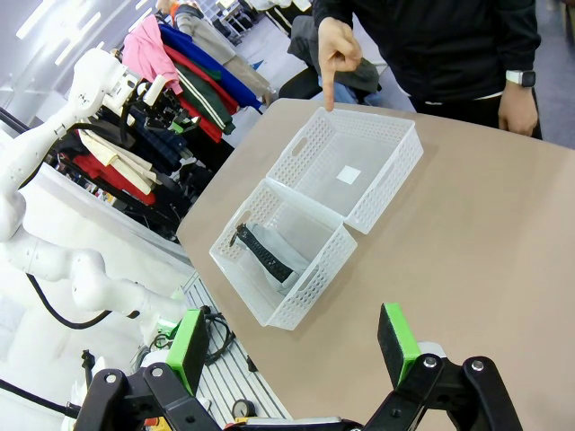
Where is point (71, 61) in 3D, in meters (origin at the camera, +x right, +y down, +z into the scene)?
(-2.855, -2.114, 3.253)

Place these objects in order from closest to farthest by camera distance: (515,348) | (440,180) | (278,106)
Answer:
(515,348)
(440,180)
(278,106)

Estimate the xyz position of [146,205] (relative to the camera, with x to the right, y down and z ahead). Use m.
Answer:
(-1.016, -0.119, 2.203)

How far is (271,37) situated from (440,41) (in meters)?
4.836

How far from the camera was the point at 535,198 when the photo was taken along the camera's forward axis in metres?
0.376

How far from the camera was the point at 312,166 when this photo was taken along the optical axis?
76.1 centimetres

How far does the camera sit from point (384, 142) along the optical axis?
2.094 ft

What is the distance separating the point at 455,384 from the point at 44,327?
2189 mm

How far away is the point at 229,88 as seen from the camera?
78.19 inches

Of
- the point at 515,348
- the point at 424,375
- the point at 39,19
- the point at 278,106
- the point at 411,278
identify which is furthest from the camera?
the point at 39,19

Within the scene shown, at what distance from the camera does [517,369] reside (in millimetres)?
293

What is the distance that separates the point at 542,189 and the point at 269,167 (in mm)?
680

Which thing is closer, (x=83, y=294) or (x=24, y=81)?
(x=83, y=294)

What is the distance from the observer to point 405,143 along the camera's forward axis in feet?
1.689

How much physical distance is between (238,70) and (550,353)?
2963mm

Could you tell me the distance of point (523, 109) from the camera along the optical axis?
18.49 inches

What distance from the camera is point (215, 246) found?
2.396ft

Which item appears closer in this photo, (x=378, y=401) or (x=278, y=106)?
(x=378, y=401)

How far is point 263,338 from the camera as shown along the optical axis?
1.934 feet

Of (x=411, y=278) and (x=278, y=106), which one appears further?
(x=278, y=106)

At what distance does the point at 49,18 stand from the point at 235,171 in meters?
4.202

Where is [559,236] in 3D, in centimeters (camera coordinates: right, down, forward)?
(36.4, 2.0, 32.8)

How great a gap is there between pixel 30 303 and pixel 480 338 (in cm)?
210.1
